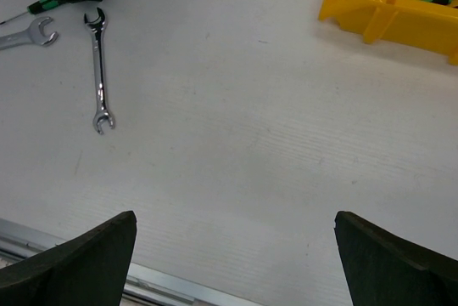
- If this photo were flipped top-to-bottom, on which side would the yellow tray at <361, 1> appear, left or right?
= right
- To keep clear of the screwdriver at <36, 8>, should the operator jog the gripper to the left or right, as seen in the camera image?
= right
